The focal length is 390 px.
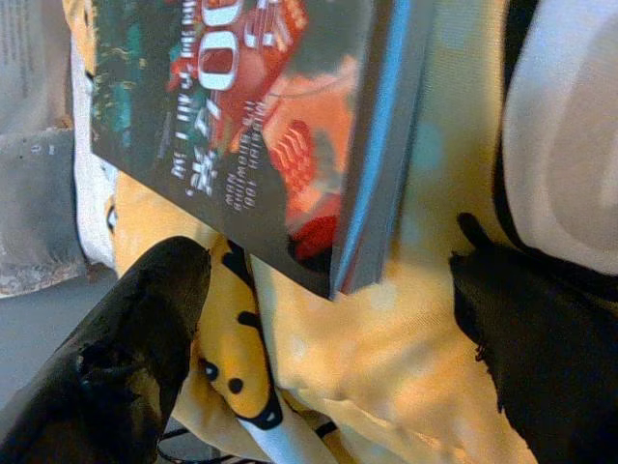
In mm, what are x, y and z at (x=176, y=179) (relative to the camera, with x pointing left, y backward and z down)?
(53, -156, -20)

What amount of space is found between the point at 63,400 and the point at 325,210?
0.067 meters

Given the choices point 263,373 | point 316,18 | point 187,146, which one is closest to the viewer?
point 316,18

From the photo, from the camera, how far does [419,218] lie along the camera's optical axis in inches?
4.24

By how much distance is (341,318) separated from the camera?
14.3 cm

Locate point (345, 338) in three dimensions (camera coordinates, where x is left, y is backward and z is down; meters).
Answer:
(-0.014, -0.144, 0.040)

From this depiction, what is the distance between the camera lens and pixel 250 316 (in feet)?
0.630

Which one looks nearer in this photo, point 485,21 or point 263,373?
point 485,21

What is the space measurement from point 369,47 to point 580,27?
0.126 ft

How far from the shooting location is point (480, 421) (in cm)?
11.0

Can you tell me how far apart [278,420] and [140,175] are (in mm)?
141

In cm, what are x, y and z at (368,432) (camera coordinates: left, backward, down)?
(-2.3, -15.0, 7.8)

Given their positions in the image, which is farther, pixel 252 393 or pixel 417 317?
pixel 252 393

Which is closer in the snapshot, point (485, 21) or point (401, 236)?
point (485, 21)

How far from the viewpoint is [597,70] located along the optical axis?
0.068 m

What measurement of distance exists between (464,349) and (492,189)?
48mm

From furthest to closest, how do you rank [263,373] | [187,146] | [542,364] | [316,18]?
[263,373] > [187,146] > [316,18] > [542,364]

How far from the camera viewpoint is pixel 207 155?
0.451 feet

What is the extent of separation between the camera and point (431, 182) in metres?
0.103

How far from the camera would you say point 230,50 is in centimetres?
11.9

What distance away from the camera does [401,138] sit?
0.321 feet

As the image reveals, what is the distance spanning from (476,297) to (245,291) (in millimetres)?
124

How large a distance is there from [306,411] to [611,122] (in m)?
0.192
